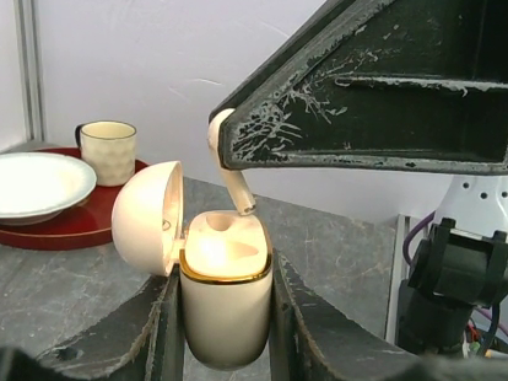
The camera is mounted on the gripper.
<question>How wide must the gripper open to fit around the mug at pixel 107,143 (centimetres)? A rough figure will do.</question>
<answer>around 8cm</answer>
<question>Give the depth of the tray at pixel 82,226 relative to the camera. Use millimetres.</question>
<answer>around 665mm</answer>
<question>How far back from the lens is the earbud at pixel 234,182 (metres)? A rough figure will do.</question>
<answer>around 0.14m</answer>
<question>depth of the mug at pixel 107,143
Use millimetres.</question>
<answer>around 743mm</answer>
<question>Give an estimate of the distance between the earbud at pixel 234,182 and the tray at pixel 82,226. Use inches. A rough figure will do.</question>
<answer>around 22in</answer>
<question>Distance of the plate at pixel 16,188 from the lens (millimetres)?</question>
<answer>around 715mm</answer>
